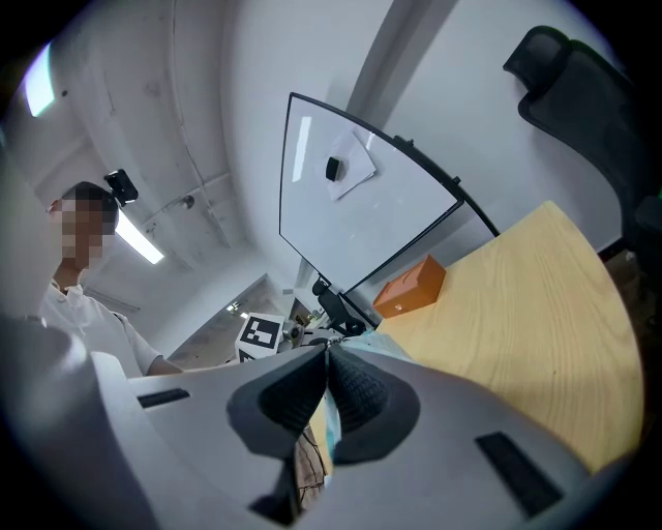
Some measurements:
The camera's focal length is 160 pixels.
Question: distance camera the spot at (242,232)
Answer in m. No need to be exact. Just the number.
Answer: 3.0

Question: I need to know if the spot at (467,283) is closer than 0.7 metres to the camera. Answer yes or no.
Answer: Yes

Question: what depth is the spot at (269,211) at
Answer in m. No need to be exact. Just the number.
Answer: 1.7

